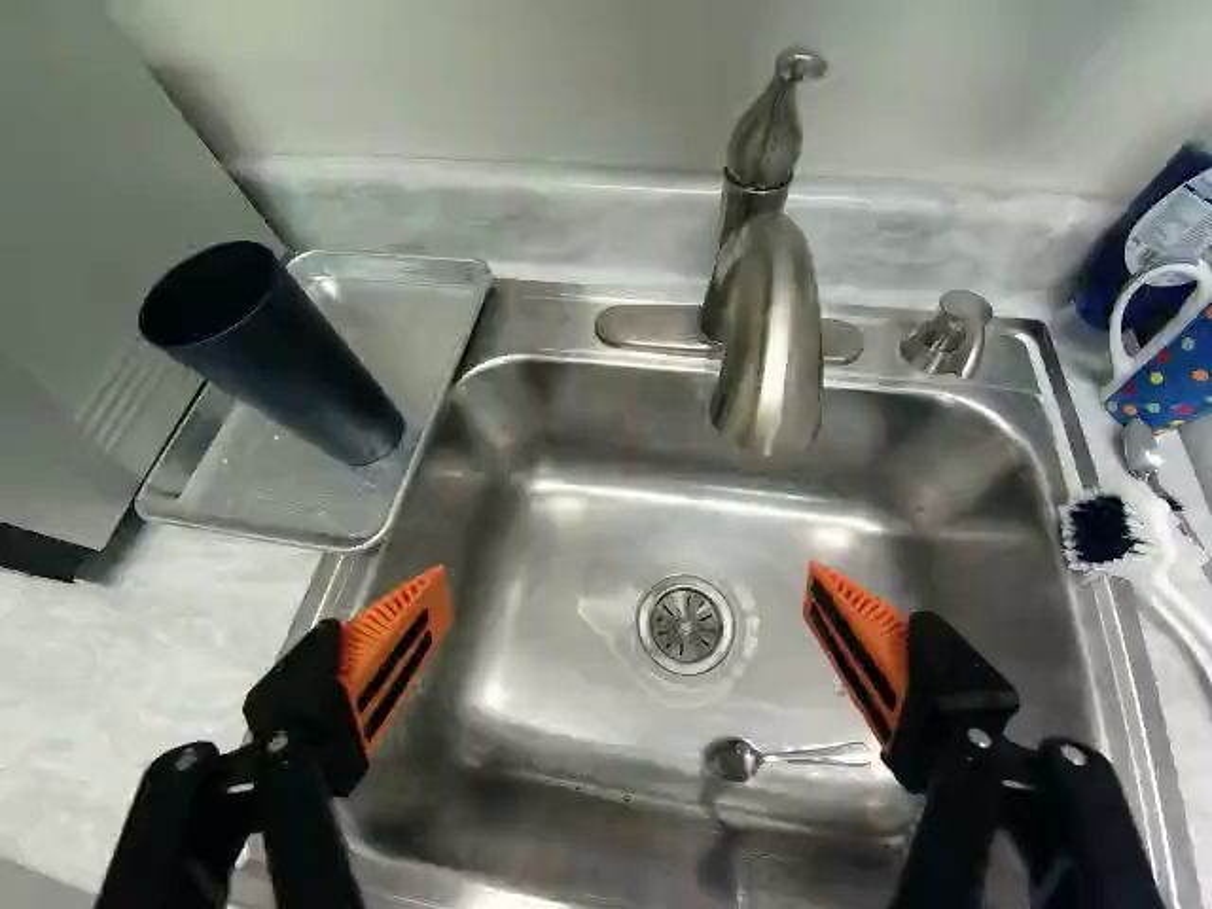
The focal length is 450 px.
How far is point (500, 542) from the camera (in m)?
0.558
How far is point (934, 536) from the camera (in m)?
0.485
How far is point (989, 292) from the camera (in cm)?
44.7
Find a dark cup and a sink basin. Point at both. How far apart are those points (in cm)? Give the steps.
Dark cup: at (292, 377), depth ~ 29.8 cm
Sink basin: at (625, 553), depth ~ 57.4 cm
Difference across the image ~ 27.7 cm
Depth difference = 57.4 - 29.8 = 27.6 cm
Straight-line distance = sqrt(difference across the image**2 + depth difference**2) = sqrt(27.7**2 + 27.6**2) = 39.1 cm
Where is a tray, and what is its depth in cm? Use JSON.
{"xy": [233, 474], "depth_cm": 40.8}
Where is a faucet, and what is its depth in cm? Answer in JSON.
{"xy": [760, 311], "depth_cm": 20.5}
